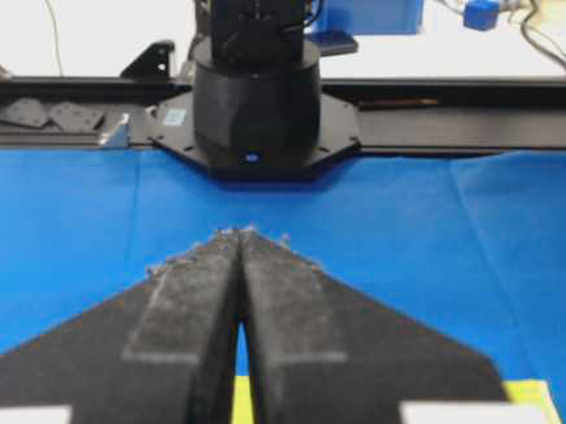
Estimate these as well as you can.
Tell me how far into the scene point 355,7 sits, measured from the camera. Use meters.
2.123
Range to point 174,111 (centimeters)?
86.0
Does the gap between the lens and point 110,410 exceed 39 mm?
Yes.
